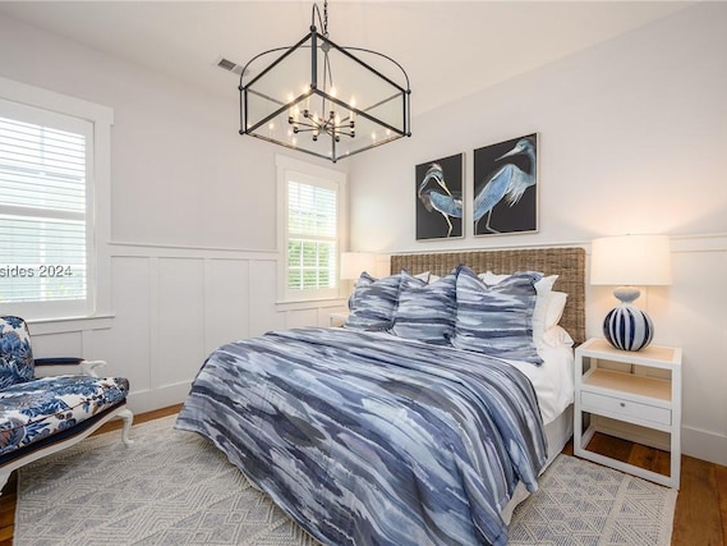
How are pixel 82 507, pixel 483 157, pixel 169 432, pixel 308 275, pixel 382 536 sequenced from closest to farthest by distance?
pixel 382 536 → pixel 82 507 → pixel 169 432 → pixel 483 157 → pixel 308 275

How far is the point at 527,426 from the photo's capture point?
1.58 meters

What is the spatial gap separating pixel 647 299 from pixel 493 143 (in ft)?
5.71

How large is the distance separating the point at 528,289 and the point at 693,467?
4.61 feet

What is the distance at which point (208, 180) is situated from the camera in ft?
11.0

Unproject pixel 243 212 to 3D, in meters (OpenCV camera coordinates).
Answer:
(-1.20, -0.61, 3.57)

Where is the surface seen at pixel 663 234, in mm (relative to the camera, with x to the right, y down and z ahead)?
(1970, -250, 2159)

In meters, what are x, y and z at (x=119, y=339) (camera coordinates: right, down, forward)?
(-1.94, 0.53, 2.88)

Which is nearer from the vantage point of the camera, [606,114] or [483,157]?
[606,114]

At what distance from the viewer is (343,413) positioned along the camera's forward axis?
4.70 ft

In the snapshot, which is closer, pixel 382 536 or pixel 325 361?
pixel 382 536

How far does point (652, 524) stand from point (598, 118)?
2526 millimetres

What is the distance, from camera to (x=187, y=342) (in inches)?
128

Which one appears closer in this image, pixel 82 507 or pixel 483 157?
pixel 82 507

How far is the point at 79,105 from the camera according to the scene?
2693mm

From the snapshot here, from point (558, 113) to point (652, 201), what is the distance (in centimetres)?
99

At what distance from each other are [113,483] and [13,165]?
2206 millimetres

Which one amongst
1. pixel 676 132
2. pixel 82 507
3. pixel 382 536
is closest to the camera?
pixel 382 536

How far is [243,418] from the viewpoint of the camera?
1964 mm

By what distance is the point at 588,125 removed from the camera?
8.29 ft

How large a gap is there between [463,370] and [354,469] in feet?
2.25

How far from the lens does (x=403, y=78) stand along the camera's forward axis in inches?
118

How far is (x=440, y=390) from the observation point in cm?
143
